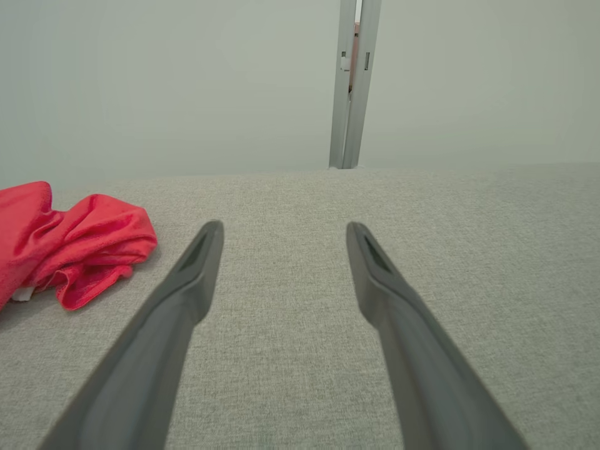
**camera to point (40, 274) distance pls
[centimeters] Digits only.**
21

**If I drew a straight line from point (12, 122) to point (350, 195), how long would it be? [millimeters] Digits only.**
770

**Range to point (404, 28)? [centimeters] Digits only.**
61

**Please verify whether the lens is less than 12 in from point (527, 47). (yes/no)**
no

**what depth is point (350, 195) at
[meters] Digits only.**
0.38

